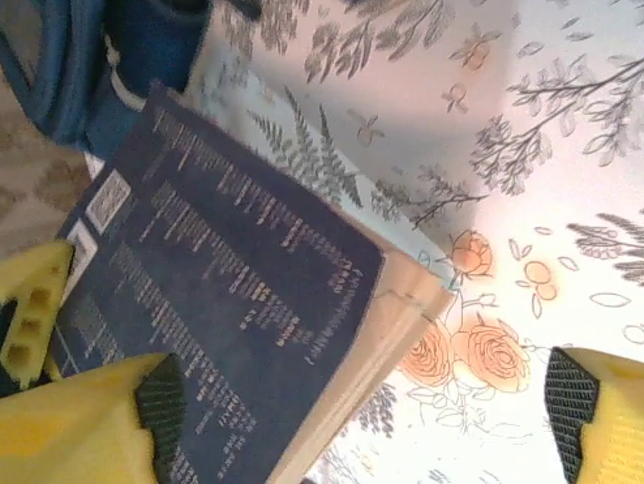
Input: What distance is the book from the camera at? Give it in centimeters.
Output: 17.6 centimetres
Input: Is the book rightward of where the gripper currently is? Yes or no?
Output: No
